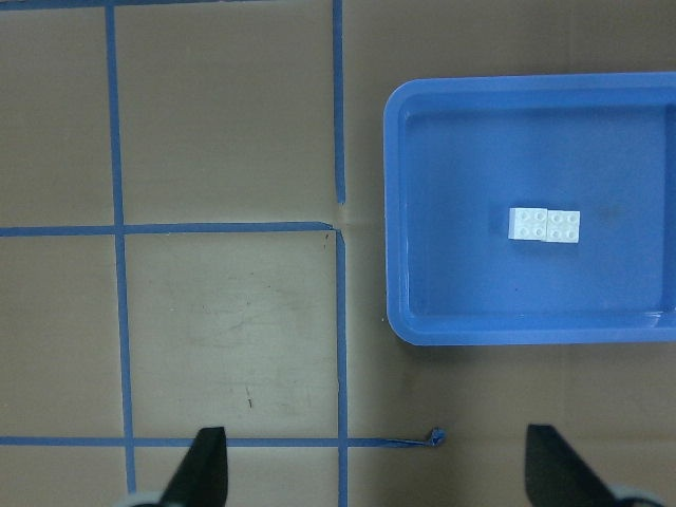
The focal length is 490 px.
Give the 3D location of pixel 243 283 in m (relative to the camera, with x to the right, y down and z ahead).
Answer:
(-0.106, 0.032, 0.511)

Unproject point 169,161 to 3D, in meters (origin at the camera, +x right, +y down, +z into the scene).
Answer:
(-0.181, -0.093, 0.505)

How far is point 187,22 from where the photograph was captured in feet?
1.591

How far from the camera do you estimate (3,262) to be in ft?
1.703

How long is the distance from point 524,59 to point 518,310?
24.7 centimetres

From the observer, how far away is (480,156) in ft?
1.643

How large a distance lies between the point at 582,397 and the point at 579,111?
0.287m

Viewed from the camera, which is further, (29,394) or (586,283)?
(29,394)

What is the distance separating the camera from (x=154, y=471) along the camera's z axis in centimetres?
52.9

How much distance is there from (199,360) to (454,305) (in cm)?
27.1

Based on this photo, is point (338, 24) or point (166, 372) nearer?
point (338, 24)

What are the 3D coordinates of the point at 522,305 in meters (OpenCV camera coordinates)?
(0.178, 0.054, 0.500)

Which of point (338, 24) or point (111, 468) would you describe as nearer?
point (338, 24)

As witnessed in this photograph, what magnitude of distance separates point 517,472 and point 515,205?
27.6cm

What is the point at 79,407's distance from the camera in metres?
0.531

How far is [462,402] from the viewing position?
50.8 cm

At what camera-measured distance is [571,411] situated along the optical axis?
0.504 meters

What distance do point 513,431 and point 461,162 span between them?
0.282m

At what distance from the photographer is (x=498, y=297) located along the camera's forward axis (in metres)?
0.500

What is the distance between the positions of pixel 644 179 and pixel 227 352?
46.2 cm

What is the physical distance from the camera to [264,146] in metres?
0.499
